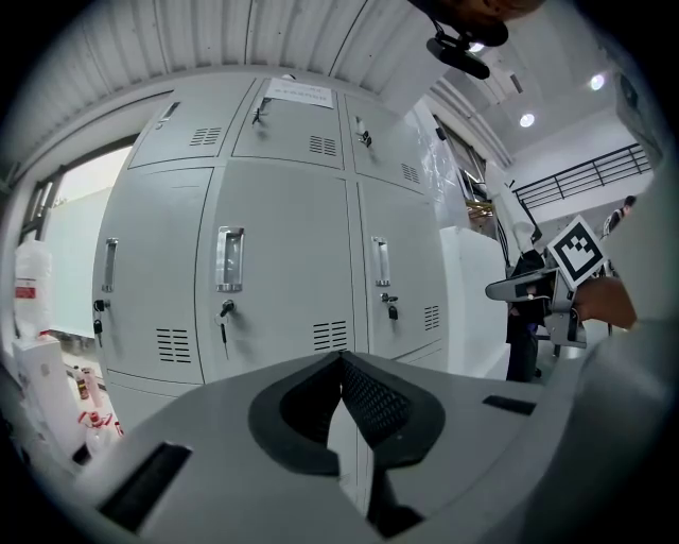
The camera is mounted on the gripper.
Prompt: Is the upright pull handle at (229, 259) less than 10 cm from the camera?
Response: No

Prompt: Compare the point at (429, 261) with the key at (225, 311): which one is closer to the camera?
Response: The key at (225, 311)

Prompt: Give me the range from the camera to the point at (453, 295).
Response: 39.7 cm

